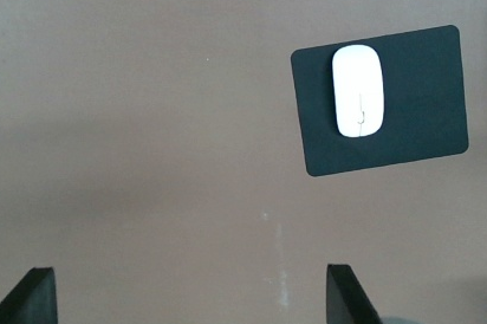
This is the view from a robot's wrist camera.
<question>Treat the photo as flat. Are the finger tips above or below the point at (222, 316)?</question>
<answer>In the photo, the finger tips are above the point at (222, 316).</answer>
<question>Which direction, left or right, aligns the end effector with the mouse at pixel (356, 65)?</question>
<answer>That's right.</answer>
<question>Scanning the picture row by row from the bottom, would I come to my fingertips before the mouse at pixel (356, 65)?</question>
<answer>Yes.</answer>
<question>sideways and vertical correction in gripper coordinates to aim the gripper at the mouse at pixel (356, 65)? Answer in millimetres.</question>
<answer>Move 171 mm right and 70 mm up.</answer>
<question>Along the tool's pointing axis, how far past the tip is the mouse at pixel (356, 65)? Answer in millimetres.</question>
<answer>Roughly 395 mm ahead of the tips.</answer>
